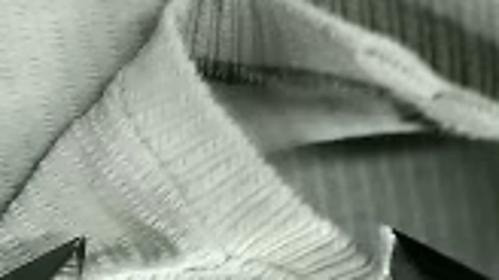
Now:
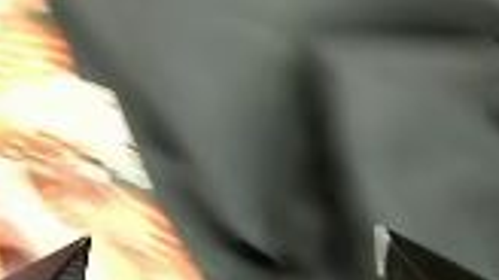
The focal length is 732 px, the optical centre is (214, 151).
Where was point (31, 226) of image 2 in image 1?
out of view
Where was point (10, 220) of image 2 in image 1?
out of view
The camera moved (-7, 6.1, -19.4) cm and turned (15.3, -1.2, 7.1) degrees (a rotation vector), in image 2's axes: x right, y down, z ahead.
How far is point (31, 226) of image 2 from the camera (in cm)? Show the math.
Match in image 1: out of view, so can't triangulate
Estimated depth: about 35.7 cm
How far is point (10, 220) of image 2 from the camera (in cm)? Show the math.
Match in image 1: out of view, so can't triangulate
Estimated depth: about 35.4 cm
